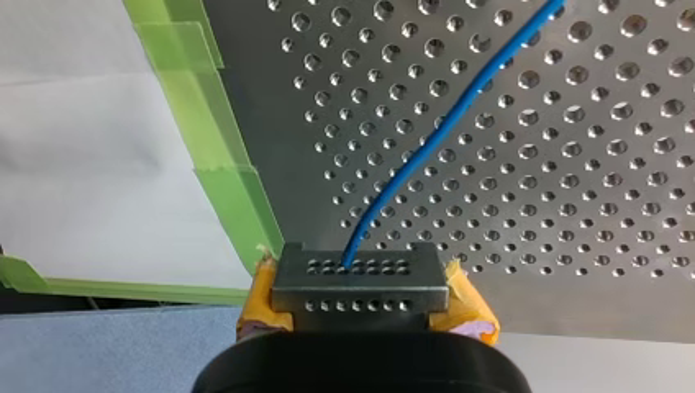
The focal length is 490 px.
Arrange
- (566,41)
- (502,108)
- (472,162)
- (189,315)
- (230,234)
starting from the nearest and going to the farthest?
(566,41) → (502,108) → (472,162) → (230,234) → (189,315)

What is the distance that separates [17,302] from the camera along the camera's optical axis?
1.705 ft

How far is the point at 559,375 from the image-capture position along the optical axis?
394mm

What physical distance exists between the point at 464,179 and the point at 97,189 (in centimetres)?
26.5

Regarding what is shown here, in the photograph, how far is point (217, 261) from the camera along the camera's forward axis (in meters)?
0.39

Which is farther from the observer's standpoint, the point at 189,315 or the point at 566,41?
the point at 189,315

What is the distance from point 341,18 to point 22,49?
200mm

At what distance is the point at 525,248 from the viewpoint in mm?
305

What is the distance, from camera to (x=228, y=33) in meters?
0.25

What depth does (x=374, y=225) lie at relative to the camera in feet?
1.06

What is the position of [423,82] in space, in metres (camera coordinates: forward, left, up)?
(0.244, -0.037, 0.063)

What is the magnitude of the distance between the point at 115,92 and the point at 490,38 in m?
0.22

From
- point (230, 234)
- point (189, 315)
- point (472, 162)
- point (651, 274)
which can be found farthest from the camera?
point (189, 315)

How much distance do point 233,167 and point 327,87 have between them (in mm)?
91

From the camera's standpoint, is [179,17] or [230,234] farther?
[230,234]

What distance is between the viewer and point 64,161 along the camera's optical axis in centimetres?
35.3

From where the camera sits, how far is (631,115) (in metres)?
0.23

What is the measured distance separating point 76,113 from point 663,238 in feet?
1.18

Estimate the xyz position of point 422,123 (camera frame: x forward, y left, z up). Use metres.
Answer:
(0.261, -0.038, 0.046)

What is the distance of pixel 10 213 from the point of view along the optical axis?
16.46 inches

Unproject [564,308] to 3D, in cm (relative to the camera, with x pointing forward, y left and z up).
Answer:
(33.4, -14.5, -6.6)

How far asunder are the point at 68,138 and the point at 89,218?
82 millimetres

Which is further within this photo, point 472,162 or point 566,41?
point 472,162
